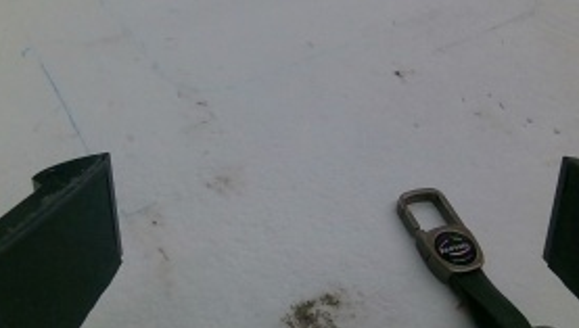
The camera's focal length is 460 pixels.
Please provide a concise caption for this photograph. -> Keychain on a marked white surface
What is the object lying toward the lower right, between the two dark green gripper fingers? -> A keychain with a metal clip
The spot near (471, 285) — depth? -> About 165 mm from the camera.
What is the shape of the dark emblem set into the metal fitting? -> The dark emblem is round.
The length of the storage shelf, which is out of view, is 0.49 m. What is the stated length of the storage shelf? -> The stated length of the storage shelf is 0.49 m.
